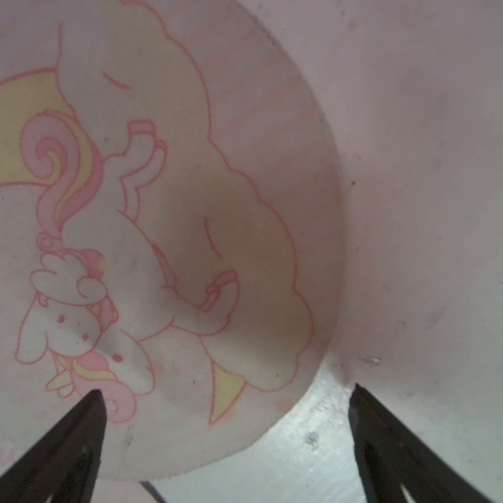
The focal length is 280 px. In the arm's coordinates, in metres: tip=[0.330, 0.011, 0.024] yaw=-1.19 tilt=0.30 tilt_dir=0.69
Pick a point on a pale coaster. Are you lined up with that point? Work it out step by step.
Pale coaster: pixel (109, 168)
Where the gripper would land: (226, 381)
Error right in the picture ≈ -0.040 m
Error up in the picture ≈ 0.074 m
Picture right, in the arm's axes = (cos(yaw), sin(yaw)) = (cos(-1.19), sin(-1.19)) = (0.372, -0.928)
Picture up, in the arm's axes = (-sin(yaw), cos(yaw)) = (0.928, 0.372)
Move = error right × picture right + error up × picture up = -0.040 × (0.372, -0.928) + 0.074 × (0.928, 0.372) = (0.054, 0.065) m
Target = tip + move = (0.330, 0.011) + (0.054, 0.065) = (0.384, 0.076) m
Distance to move = √(0.054² + 0.065²) = 0.085 m
Lined up (within 0.02 m)? 0.085 ≥ 0.02, so no
